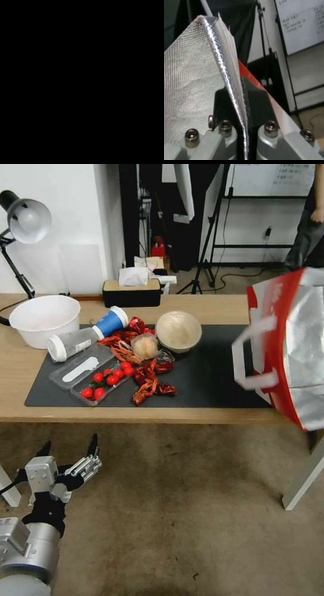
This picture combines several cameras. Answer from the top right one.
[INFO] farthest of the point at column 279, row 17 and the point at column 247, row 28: The point at column 279, row 17
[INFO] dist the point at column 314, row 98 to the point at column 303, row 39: 78 centimeters
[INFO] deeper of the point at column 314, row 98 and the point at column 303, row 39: The point at column 314, row 98
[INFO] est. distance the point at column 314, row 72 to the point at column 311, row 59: 16 centimeters
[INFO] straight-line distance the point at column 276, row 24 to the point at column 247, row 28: 132 centimeters
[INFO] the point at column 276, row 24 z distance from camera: 255 centimeters
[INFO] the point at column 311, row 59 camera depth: 264 centimeters
